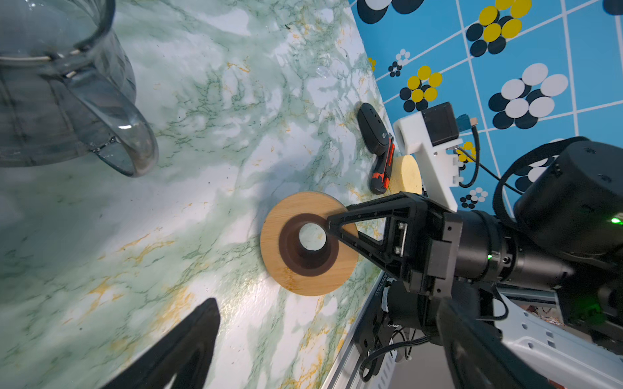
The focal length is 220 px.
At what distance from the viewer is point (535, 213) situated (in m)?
0.153

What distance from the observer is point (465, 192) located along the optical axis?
53.3 cm

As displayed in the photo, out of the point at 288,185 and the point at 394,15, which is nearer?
the point at 288,185

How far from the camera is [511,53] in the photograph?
0.378 metres

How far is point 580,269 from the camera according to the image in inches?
6.35

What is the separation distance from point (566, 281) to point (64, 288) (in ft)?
1.148

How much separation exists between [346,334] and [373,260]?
16.8cm

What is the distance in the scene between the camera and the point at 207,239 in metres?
0.210

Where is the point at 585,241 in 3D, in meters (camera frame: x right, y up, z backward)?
(0.177, -0.029, -0.134)

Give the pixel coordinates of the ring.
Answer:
(281, 272)

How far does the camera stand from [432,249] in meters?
0.161

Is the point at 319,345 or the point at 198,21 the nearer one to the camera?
the point at 198,21

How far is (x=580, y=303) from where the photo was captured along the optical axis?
0.163 meters

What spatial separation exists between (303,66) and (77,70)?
0.277 m

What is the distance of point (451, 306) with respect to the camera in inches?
3.35

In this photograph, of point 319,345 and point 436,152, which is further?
point 319,345

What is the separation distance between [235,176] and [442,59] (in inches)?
19.12

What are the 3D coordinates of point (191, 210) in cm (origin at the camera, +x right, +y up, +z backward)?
(-10.3, -1.2, -20.3)
